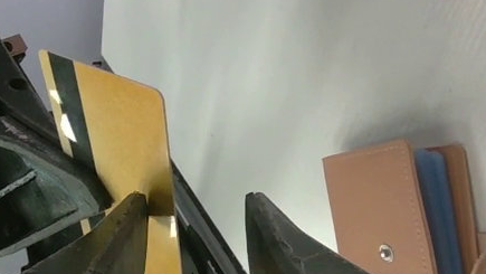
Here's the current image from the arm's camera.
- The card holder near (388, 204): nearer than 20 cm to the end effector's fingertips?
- Yes.
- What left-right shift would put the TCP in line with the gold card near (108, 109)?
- It comes to 1 in left.
